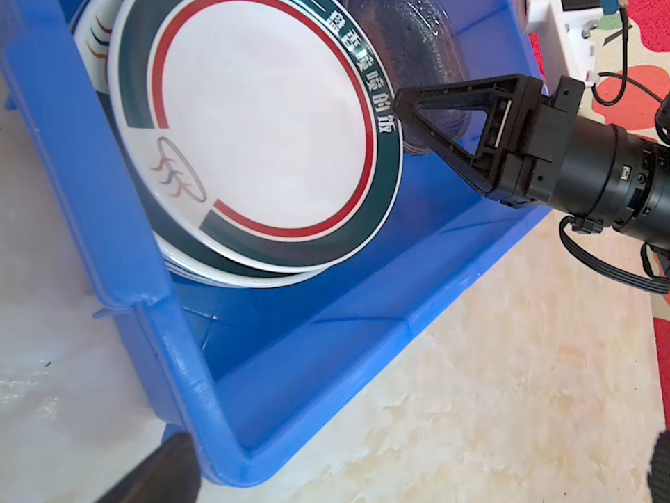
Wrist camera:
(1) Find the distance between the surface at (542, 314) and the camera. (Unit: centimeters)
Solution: 51.2cm
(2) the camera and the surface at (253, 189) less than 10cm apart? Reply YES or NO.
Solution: NO
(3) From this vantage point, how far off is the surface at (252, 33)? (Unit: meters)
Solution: 0.277m
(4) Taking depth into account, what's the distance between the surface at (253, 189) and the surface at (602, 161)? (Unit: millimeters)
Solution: 197mm
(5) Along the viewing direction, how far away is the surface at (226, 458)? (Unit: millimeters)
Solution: 187mm
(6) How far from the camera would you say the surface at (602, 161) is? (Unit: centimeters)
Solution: 23.8cm
